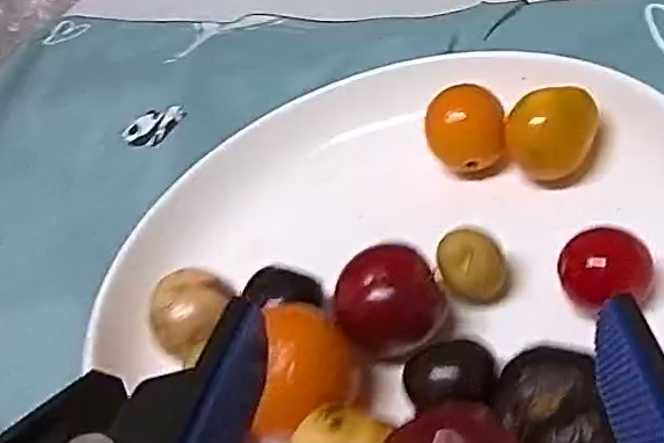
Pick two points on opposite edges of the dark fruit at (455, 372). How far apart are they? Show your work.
Real span ≈ 3.0 cm
Edges: (402, 378), (495, 368)
Span in pixels = sqrt((495 - 402)^2 + (378 - 368)^2) = 94 px
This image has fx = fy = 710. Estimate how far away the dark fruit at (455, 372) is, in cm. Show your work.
Depth = focal length * real span / span in pixels = 710 * 3.0 / 94 = 22.7 cm
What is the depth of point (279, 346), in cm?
21.6
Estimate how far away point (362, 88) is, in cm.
35.9
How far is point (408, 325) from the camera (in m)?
0.23
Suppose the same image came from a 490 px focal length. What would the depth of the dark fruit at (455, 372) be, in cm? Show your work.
Depth = focal length * real span / span in pixels = 490 * 3.0 / 94 = 15.6 cm
